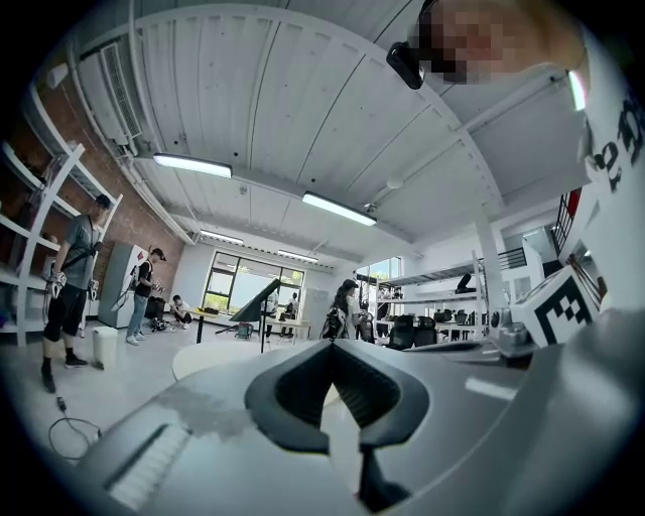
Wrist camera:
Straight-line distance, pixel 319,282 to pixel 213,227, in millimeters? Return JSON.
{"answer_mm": 3554}
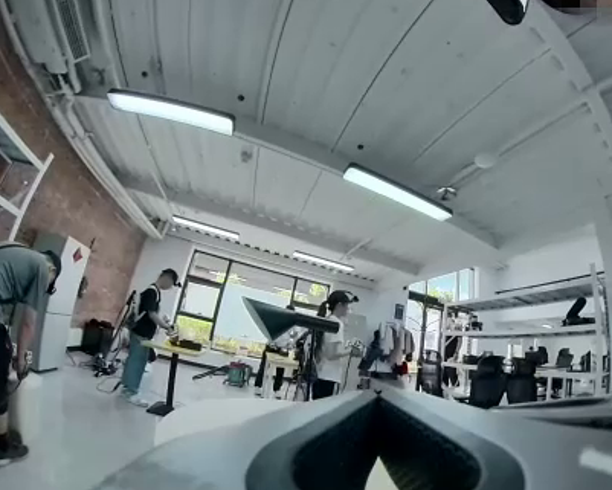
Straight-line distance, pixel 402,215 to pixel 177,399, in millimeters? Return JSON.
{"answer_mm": 3402}
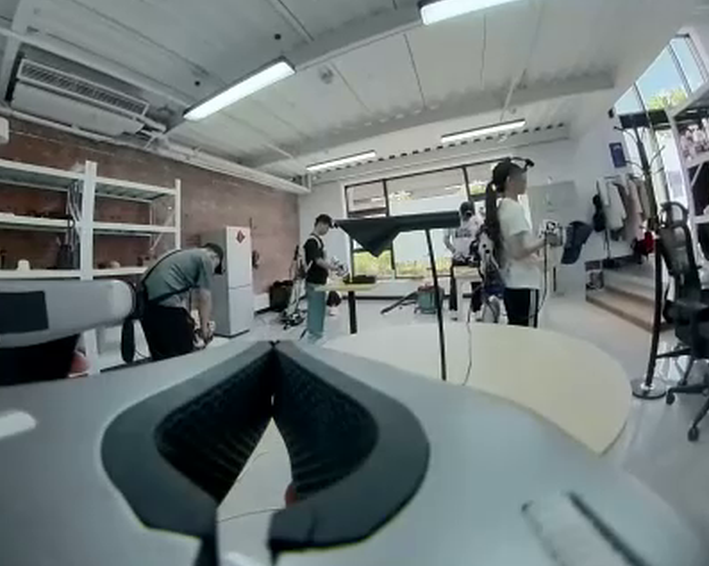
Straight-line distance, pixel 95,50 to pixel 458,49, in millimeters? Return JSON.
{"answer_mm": 2961}
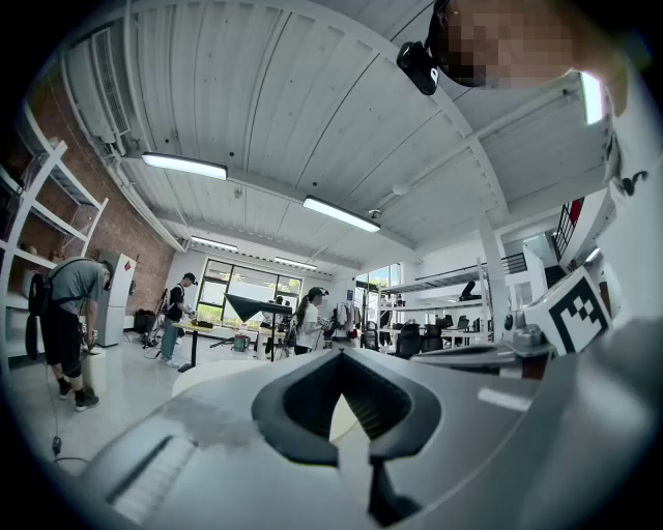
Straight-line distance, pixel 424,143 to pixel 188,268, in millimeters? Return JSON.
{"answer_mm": 5592}
